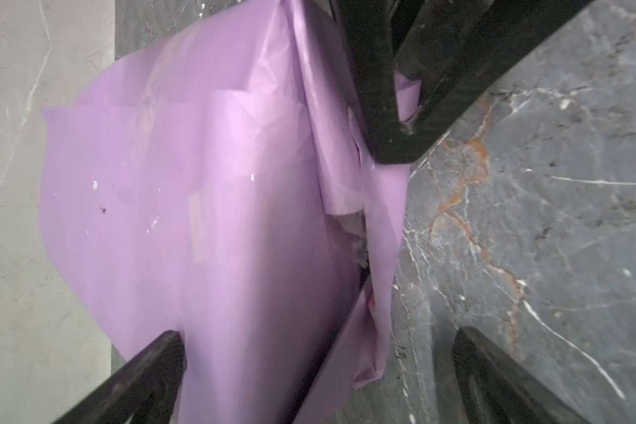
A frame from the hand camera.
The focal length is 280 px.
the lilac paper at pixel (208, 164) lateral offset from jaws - 3.0 centimeters left
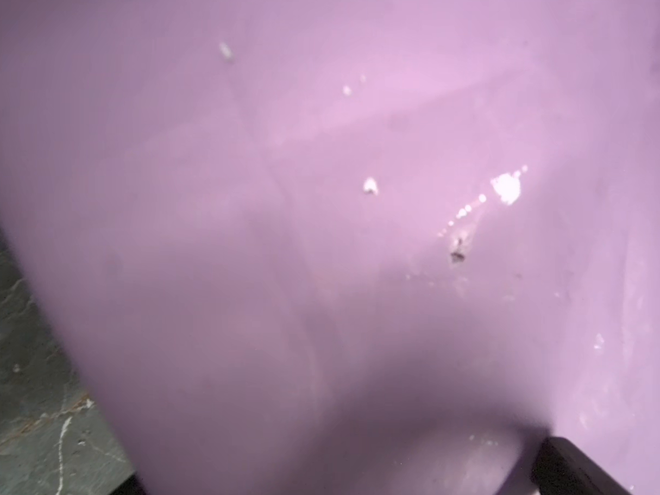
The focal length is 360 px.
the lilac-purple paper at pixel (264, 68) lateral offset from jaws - 1.2 centimeters left
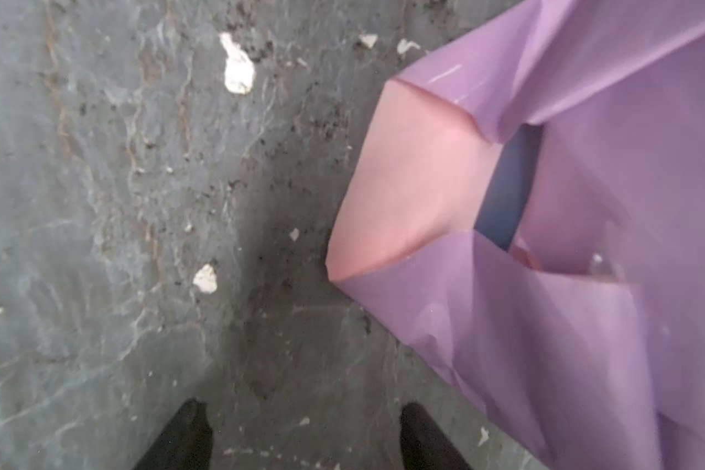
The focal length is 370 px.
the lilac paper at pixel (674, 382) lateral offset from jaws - 7.8 centimeters right
